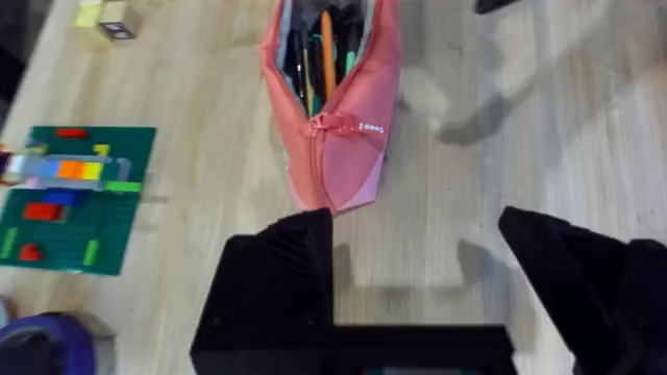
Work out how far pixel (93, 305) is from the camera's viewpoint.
Close to 36.8cm.
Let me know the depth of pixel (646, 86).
The depth is 35.0cm.
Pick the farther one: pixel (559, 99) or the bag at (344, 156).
That's pixel (559, 99).
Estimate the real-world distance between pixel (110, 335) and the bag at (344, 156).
It's about 27.5cm.
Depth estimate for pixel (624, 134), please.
It's roughly 34.1cm from the lens.
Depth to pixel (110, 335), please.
Around 35.4cm.
